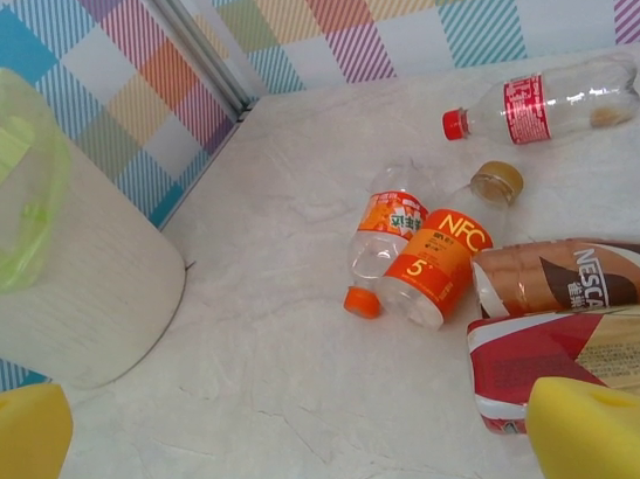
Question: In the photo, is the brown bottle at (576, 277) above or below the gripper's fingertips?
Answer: The brown bottle at (576, 277) appears above the gripper's fingertips in the photo.

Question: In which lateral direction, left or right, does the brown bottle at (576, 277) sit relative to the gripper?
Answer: Right for the brown bottle at (576, 277).

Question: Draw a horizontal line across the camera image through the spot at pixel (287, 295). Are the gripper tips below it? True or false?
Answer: True.

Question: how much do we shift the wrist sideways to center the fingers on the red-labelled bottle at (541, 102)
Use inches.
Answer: Should be 8.5 inches to the right.

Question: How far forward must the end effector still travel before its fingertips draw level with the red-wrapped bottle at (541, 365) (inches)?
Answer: I'd say 5.1 inches.

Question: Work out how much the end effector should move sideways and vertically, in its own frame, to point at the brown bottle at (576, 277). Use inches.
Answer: Aligning the claw with the brown bottle at (576, 277) in the gripper's frame takes 7.0 inches to the right and 3.1 inches down.

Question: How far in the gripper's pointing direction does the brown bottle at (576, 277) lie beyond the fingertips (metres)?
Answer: Close to 0.177 metres.

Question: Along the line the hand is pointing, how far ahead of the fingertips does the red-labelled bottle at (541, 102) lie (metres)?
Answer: Close to 0.341 metres.

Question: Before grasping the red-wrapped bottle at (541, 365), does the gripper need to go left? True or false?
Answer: False.

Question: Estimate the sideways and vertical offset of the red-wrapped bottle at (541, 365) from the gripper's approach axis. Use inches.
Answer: It's 5.5 inches to the right and 4.3 inches down in the gripper's frame.

